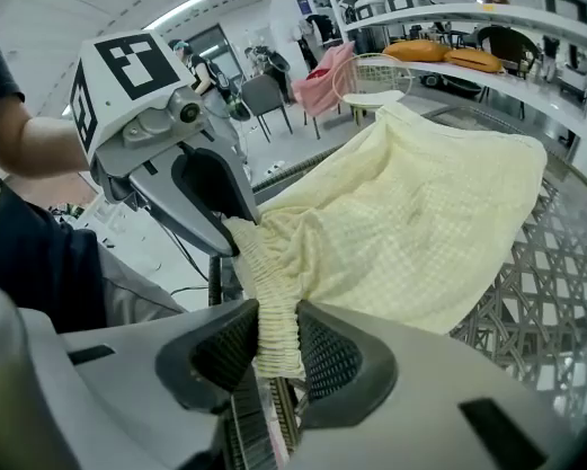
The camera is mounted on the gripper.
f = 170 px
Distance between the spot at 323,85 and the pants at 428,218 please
181.7 centimeters
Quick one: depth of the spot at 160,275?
124.1 centimeters
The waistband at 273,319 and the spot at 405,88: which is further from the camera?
the spot at 405,88
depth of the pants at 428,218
14.6 centimeters
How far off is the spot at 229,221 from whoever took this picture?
13.7 centimeters
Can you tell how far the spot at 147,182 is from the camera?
8.5 centimeters
